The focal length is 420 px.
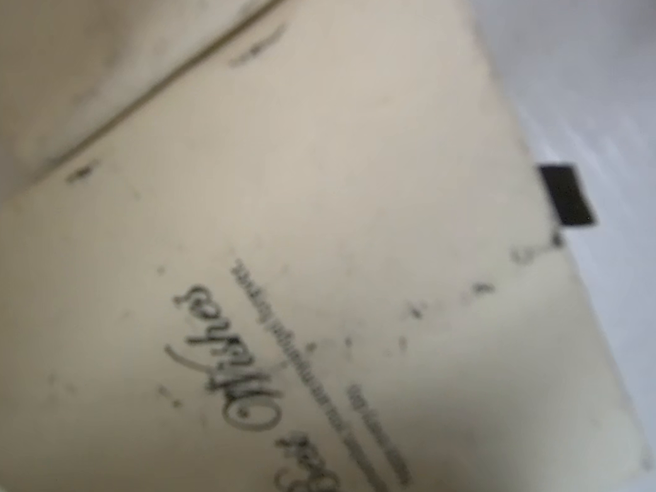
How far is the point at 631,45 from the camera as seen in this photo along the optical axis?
3.37 inches

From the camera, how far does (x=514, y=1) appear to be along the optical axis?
79 mm

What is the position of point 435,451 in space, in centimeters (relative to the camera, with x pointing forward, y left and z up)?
(6.2, -1.4, -2.6)

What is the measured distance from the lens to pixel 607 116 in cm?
8.9

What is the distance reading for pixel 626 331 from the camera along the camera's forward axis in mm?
107

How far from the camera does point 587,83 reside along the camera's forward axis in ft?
0.283

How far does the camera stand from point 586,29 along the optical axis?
0.272ft

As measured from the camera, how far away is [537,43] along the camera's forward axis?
0.269 ft

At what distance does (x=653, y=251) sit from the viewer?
101 mm

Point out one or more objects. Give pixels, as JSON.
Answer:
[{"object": "cream jewelry box", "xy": [241, 280]}]
